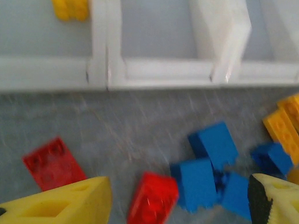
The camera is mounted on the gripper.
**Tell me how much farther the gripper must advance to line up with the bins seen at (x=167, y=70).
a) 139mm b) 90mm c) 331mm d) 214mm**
a

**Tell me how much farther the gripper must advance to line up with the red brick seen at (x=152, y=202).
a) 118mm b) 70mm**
b

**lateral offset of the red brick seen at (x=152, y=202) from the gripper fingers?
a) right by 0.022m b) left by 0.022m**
b

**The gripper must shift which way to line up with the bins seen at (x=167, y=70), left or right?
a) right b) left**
b

